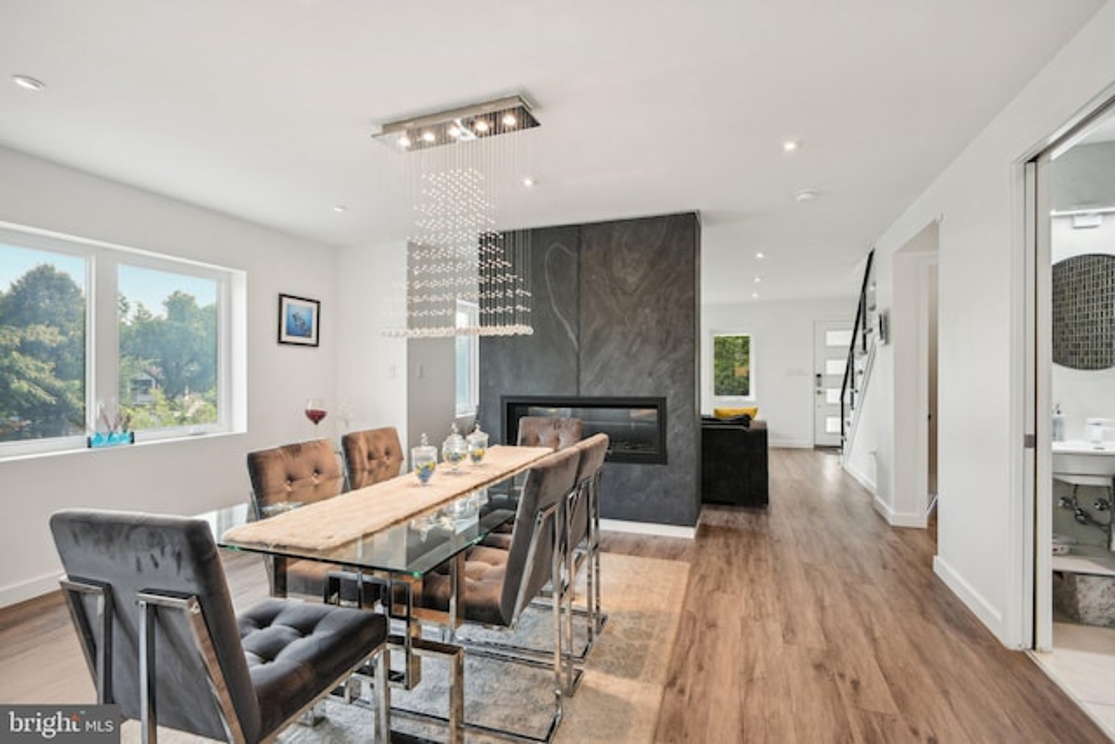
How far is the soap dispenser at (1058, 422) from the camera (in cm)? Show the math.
Endpoints: (1058, 403), (1058, 441)
Real span ≈ 21.6 cm
Apparent span = 441 - 403 = 38 px
Focal length ≈ 540 px
Depth = focal length × real span / apparent span = 540 × 21.6 / 38 = 306.9 cm
